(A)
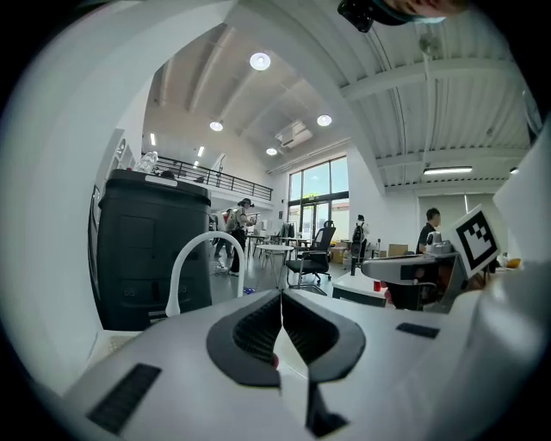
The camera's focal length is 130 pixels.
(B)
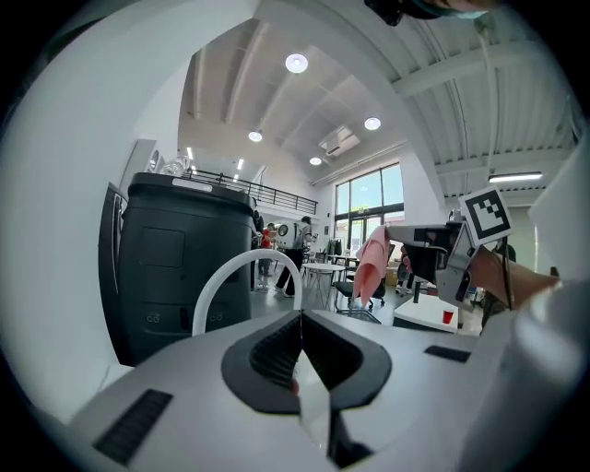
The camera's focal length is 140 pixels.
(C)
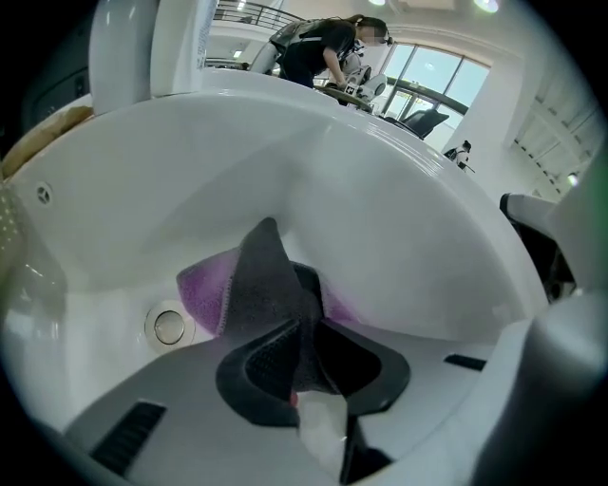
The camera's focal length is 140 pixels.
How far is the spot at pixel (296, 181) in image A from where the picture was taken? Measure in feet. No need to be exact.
20
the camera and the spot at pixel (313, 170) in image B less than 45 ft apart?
Yes
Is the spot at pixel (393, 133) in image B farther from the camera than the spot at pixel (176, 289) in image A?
Yes
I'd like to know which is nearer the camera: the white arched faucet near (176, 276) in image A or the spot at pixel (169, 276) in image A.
white arched faucet near (176, 276) in image A
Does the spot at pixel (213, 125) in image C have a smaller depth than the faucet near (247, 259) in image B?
Yes
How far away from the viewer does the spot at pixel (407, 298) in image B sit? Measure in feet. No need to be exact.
7
